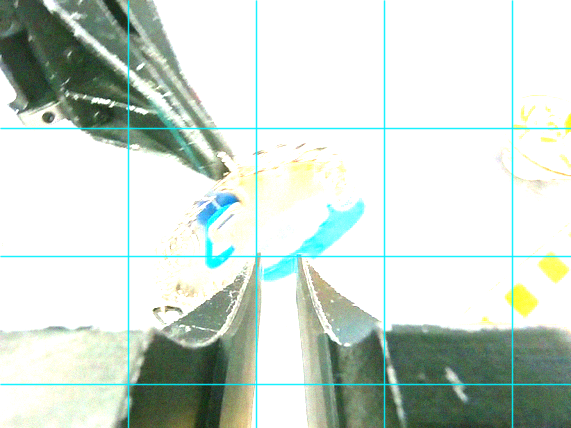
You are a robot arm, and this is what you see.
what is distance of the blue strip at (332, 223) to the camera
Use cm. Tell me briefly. Maybe 22 cm.
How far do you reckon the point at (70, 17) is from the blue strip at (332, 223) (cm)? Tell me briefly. roughly 16 cm
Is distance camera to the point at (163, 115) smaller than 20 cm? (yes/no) Yes.
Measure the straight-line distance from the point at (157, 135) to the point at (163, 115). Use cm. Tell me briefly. Just about 2 cm.
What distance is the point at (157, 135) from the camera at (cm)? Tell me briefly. 16 cm.
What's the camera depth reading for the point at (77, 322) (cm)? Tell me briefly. 29 cm, roughly.
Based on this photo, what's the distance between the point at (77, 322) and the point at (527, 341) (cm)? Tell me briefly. roughly 33 cm
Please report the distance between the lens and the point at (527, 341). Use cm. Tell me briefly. Looks like 3 cm.
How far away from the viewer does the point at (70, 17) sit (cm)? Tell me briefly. 12 cm from the camera.
